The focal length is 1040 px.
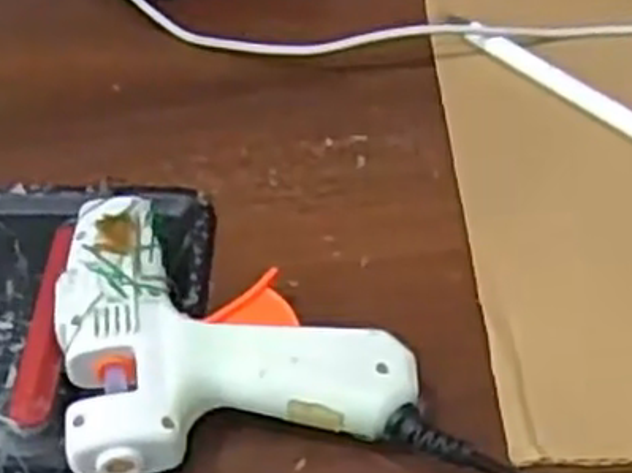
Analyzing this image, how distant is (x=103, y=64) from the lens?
494 mm

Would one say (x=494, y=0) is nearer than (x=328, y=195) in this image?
No

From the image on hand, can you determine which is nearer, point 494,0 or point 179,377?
point 179,377

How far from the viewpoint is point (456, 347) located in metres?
0.370

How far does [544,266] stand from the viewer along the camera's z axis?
1.284 ft

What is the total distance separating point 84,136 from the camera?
0.455 m

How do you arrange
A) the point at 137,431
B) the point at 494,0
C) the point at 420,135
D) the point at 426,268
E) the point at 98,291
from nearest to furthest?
the point at 137,431 < the point at 98,291 < the point at 426,268 < the point at 420,135 < the point at 494,0

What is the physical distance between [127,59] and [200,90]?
0.147ft

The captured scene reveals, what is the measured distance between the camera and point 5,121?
0.467m

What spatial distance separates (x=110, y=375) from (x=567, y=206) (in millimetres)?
187

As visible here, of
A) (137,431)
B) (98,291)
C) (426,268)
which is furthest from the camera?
(426,268)

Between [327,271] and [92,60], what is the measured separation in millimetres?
180

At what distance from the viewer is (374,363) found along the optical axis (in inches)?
13.36

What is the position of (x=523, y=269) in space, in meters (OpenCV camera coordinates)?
(0.076, 0.012, 0.391)

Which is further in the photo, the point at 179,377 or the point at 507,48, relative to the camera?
the point at 507,48

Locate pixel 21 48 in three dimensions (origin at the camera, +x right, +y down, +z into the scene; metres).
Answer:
(-0.146, -0.094, 0.507)

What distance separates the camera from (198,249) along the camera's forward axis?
0.402 meters

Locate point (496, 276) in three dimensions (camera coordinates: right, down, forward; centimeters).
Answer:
(6.6, 1.5, 39.0)

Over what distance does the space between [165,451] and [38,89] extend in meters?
0.229

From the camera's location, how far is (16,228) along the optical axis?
1.372 ft

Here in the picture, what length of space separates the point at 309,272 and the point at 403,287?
0.116 feet

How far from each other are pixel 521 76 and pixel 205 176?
146 mm

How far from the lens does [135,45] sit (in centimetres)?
50.4
